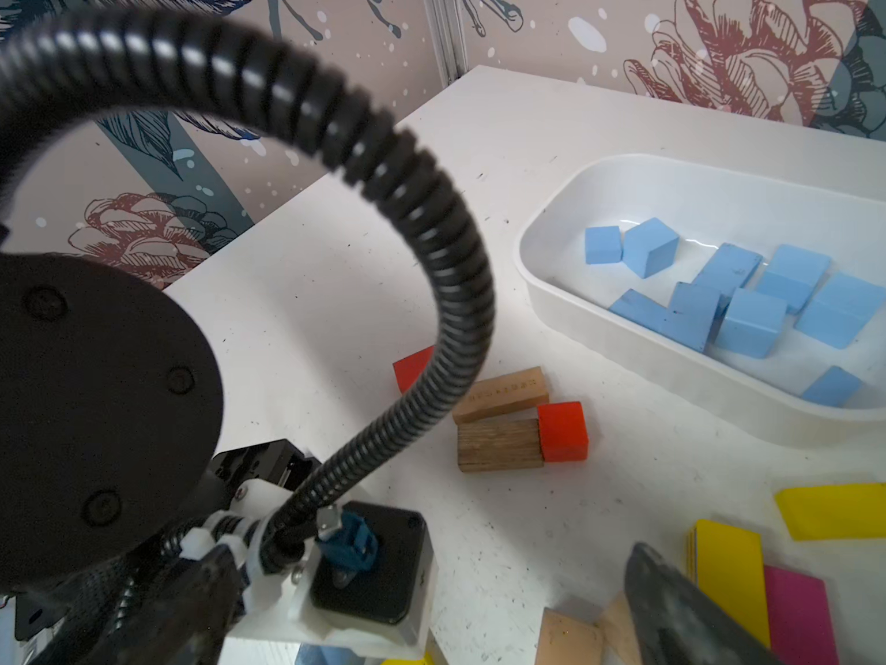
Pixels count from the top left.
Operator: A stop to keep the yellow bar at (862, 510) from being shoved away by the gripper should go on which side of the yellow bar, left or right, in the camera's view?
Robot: right
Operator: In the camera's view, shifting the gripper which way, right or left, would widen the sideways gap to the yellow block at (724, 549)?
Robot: left
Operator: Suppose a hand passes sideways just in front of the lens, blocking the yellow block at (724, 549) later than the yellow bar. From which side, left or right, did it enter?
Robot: right
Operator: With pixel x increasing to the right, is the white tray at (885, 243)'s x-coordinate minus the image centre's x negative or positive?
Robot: positive
